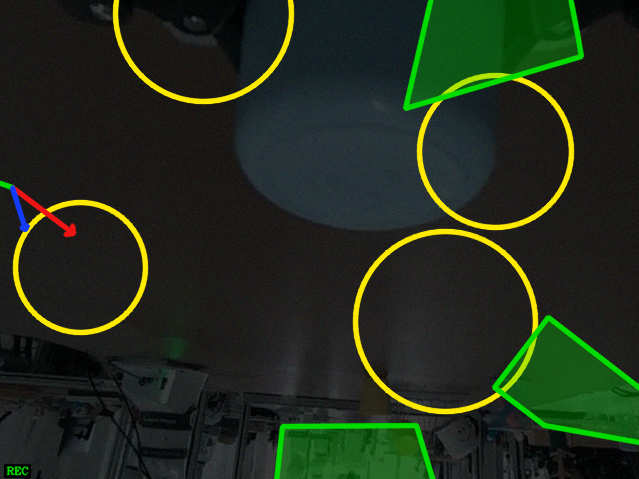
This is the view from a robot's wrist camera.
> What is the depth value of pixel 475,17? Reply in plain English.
The camera is separated from pixel 475,17 by 8.7 cm.
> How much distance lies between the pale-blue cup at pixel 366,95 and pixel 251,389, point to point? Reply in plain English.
The pale-blue cup at pixel 366,95 and pixel 251,389 sit about 166.7 cm from each other.
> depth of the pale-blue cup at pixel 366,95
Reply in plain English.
The photo places the pale-blue cup at pixel 366,95 at a depth of 7.9 cm.
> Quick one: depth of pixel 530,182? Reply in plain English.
Seen from the camera, pixel 530,182 lies at a depth of 25.0 cm.
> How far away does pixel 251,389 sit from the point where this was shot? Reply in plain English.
The photo places pixel 251,389 at a depth of 163.6 cm.
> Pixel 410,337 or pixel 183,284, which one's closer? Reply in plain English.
The nearer to the camera, of pixel 183,284 and pixel 410,337, is pixel 183,284.
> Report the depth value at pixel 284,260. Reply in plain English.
Measured from the camera, pixel 284,260 is 40.2 cm away.
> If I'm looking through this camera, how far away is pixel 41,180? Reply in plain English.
From where the picture was taken, pixel 41,180 is about 30.4 cm away.
